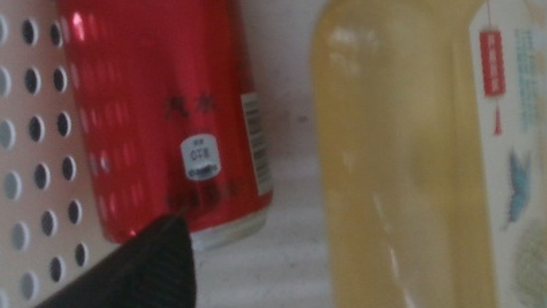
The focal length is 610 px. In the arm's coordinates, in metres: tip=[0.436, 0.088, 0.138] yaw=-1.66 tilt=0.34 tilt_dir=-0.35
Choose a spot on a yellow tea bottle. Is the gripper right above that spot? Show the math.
Yellow tea bottle: pixel (424, 128)
Where the gripper would land: (357, 209)
Offset right in the image: about 0.017 m
Offset up in the image: about 0.022 m
Image right, in the arm's axes = (cos(yaw), sin(yaw)) = (cos(-1.66), sin(-1.66)) = (-0.089, -0.996)
Image up, in the arm's axes = (-sin(yaw), cos(yaw)) = (0.996, -0.089)
Move = offset right * image right + offset up * image up = 0.017 * (-0.089, -0.996) + 0.022 * (0.996, -0.089) = (0.020, -0.019) m
New position = tip + move = (0.436, 0.088) + (0.020, -0.019) = (0.456, 0.069) m
Distance to move = sqrt(0.020^2 + (-0.019)^2) = 0.028 m
Lined up (within 0.02 m)? 0.028 >= 0.02, so no
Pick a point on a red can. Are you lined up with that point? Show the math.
Red can: pixel (156, 47)
Where the gripper would land: (357, 209)
Offset right in the image: about -0.054 m
Offset up in the image: about 0.045 m
Image right, in the arm's axes = (cos(yaw), sin(yaw)) = (cos(-1.66), sin(-1.66)) = (-0.089, -0.996)
Image up, in the arm's axes = (-sin(yaw), cos(yaw)) = (0.996, -0.089)
Move = offset right * image right + offset up * image up = -0.054 * (-0.089, -0.996) + 0.045 * (0.996, -0.089) = (0.050, 0.050) m
New position = tip + move = (0.436, 0.088) + (0.050, 0.050) = (0.486, 0.138) m
Distance to move = sqrt(0.050^2 + 0.050^2) = 0.071 m
Lined up (within 0.02 m)? 0.071 >= 0.02, so no
